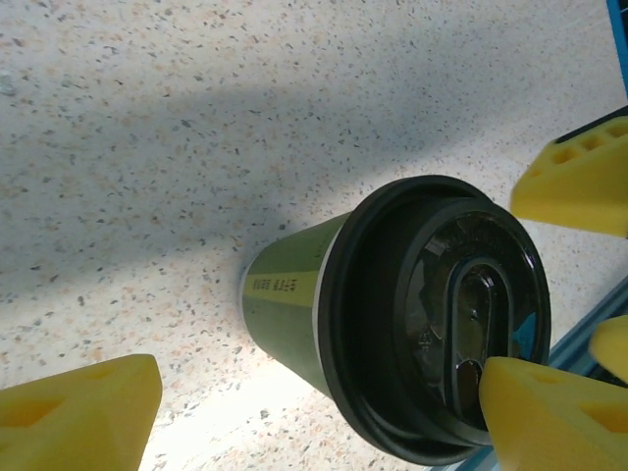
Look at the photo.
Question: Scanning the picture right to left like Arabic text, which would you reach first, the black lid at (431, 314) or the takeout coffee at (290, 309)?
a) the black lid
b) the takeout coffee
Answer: a

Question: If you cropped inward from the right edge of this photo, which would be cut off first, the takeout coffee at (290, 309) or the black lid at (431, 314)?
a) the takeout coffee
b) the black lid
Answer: b

